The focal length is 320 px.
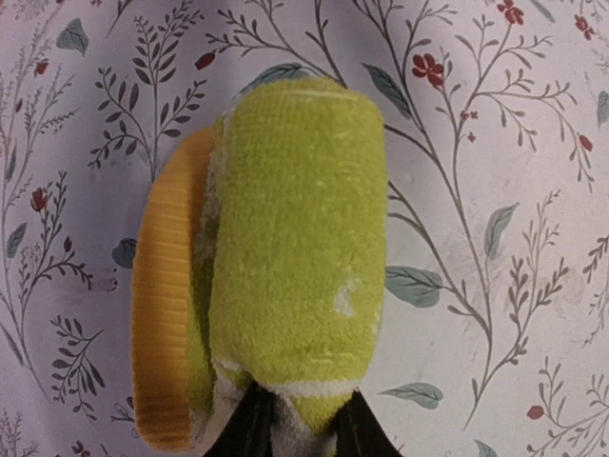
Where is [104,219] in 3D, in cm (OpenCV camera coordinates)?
(-8.2, -0.2, 11.8)

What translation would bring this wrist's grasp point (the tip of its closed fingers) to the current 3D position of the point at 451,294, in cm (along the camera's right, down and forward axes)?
(5.6, -2.5, 1.9)

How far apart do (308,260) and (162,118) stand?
3.70 inches

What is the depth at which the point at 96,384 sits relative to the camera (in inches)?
4.45

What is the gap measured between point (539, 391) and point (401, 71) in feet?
0.51

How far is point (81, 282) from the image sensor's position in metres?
0.12

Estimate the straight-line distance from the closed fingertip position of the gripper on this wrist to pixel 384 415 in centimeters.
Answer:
4.3

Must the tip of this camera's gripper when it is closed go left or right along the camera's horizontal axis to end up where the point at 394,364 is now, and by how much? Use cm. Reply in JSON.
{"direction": "right", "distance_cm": 3.4}

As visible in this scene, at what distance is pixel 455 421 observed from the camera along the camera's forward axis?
0.357 feet

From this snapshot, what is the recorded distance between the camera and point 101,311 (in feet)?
0.38

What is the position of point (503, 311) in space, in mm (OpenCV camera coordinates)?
(82, 36, 112)

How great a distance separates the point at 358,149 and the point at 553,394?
5.93 inches

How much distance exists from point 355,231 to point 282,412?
0.05 metres

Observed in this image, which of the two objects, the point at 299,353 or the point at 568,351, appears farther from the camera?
the point at 568,351

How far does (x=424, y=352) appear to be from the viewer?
111 millimetres

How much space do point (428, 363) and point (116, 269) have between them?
0.13 meters

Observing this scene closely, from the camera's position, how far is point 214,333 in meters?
0.08

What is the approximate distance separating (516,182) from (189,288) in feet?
0.43

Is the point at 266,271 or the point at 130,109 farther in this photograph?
the point at 130,109

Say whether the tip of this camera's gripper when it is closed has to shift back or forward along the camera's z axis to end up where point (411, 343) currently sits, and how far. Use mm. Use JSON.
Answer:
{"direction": "forward", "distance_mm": 18}

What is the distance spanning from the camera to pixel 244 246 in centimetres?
6.8

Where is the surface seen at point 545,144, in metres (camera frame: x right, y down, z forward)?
(0.110, -0.036, 0.116)

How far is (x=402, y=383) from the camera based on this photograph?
0.11 meters

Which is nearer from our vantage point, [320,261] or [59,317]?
[320,261]

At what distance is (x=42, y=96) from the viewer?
12.3 cm
